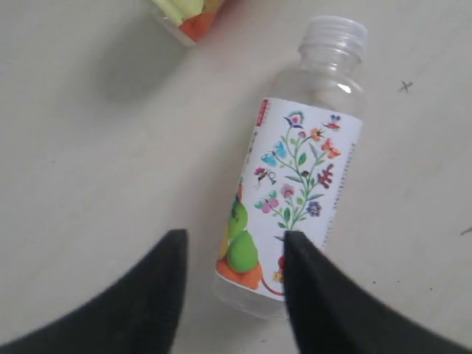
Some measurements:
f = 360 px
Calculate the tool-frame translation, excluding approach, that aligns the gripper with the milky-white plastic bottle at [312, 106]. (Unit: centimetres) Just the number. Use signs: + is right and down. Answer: (4.2, -2.8)
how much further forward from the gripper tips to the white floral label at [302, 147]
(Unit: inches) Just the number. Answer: 3.7
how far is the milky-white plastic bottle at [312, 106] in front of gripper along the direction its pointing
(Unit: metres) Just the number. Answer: 0.102
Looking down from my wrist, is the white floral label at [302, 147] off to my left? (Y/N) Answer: N
